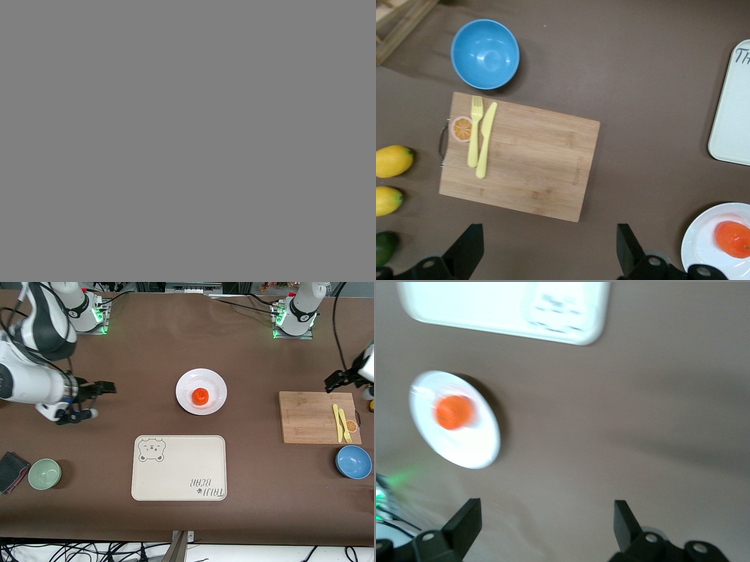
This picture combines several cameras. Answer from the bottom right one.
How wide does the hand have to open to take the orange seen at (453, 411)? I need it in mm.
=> 78 millimeters
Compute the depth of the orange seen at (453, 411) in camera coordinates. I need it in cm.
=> 43.3 centimeters
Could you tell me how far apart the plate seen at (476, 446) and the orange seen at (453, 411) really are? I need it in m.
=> 0.111 meters
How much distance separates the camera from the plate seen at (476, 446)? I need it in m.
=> 0.512 meters
